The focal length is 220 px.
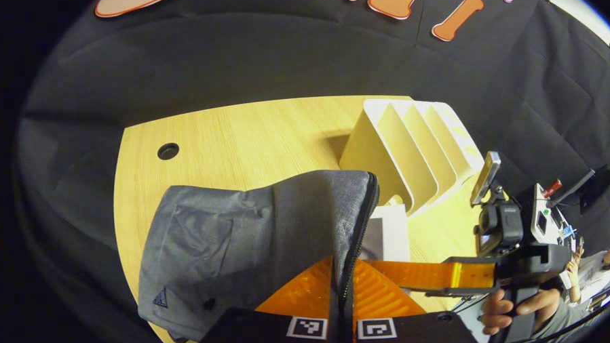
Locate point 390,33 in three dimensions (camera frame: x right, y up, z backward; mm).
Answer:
(231, 470, -485)

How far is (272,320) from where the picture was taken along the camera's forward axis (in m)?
0.064

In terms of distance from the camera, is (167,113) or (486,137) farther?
(486,137)

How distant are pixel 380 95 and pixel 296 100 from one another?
0.358m

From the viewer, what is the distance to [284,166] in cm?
48.3

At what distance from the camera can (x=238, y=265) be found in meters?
0.289

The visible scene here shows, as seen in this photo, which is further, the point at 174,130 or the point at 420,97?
the point at 420,97

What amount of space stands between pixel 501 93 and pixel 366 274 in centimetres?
112.4

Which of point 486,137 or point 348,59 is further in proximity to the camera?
point 486,137

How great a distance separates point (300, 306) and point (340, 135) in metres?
0.552

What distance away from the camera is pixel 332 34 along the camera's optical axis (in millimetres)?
455

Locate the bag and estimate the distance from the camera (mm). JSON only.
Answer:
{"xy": [357, 223], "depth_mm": 136}

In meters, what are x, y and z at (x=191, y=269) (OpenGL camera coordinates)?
(-0.182, -0.166, -0.270)

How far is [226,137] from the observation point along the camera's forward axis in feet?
1.657

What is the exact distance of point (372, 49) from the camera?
0.541m

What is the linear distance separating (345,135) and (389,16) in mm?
425

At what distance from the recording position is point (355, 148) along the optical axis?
0.450 metres

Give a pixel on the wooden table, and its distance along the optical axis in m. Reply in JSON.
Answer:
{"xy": [231, 135], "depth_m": 0.515}

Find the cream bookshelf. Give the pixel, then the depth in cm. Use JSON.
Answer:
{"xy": [411, 152], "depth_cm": 39.3}

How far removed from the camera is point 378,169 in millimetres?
392
